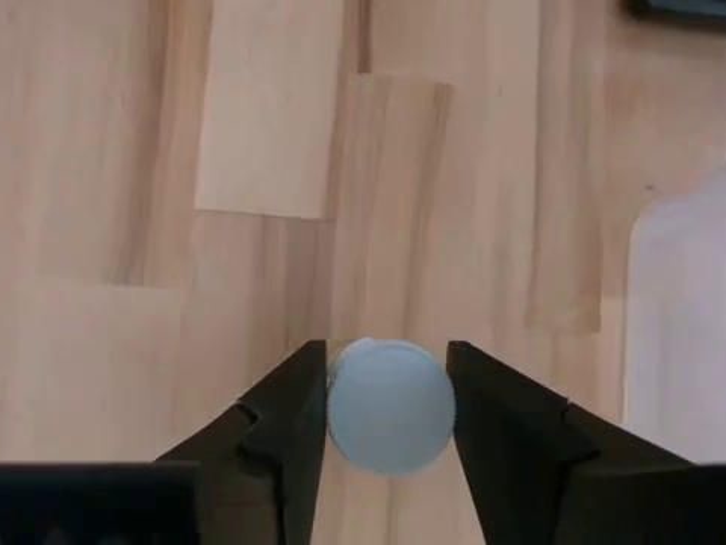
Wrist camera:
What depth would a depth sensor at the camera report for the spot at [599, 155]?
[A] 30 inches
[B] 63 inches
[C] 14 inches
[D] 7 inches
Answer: D
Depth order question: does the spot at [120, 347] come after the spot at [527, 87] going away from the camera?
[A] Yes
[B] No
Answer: B
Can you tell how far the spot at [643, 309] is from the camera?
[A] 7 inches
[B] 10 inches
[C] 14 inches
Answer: A
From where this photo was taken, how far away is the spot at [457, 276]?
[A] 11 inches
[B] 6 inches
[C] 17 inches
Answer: B
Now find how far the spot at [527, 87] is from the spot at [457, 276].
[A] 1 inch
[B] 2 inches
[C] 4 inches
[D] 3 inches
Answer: D
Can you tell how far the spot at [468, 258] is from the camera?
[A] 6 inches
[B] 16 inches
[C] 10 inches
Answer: A
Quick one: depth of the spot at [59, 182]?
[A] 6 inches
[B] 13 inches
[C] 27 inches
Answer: A
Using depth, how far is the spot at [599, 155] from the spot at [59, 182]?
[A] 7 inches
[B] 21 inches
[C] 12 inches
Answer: A
